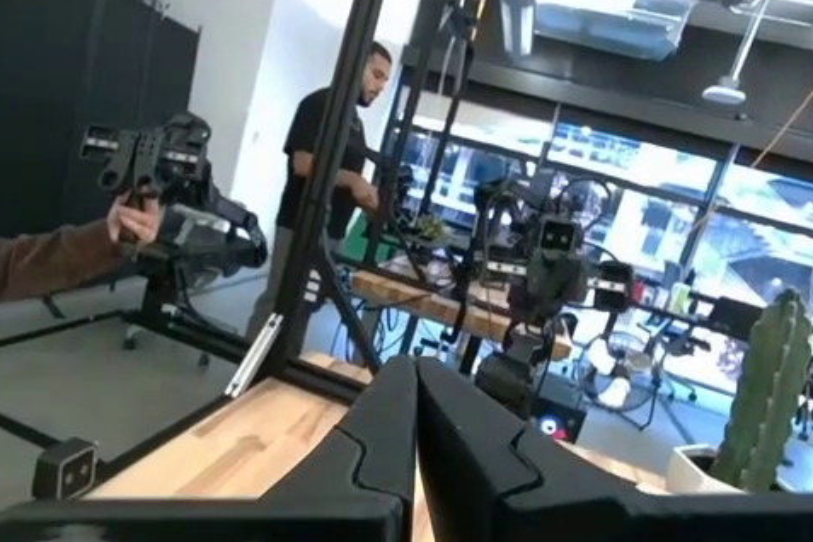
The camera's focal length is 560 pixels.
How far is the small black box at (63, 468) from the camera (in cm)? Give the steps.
Actual span ≈ 5.2 cm
Edge pixels: (36, 468), (96, 468)
Span in pixels = 96 - 36 = 60 px
Depth = focal length × actual span / span in pixels = 560 × 5.2 / 60 = 48.5 cm
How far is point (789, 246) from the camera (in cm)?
419.2
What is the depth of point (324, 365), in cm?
100.2
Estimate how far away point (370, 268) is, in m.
2.144
